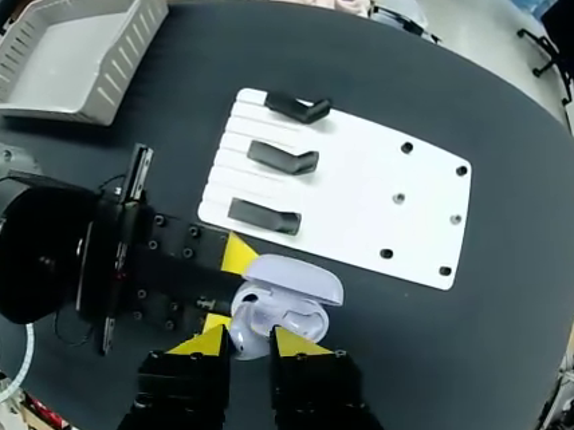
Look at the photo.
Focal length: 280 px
<question>the depth at the surface at (120, 244)? A rough figure will do.</question>
<answer>13 centimeters</answer>
<question>Can you tell if the surface at (415, 280) is more than 20 centimeters away from the camera? Return a boolean.</question>
<answer>true</answer>
<question>So how far away from us is the surface at (116, 24) in this picture? A rough figure will do.</question>
<answer>32 centimeters</answer>
<question>What depth does the camera see the surface at (452, 19) at? A rough figure will do.</question>
<answer>123 centimeters</answer>
<question>Along the viewing direction, how far away is the surface at (223, 50)? A rough figure will do.</question>
<answer>32 centimeters</answer>
<question>Could you estimate how far the surface at (242, 148) is from the camera? A rough figure will do.</question>
<answer>29 centimeters</answer>
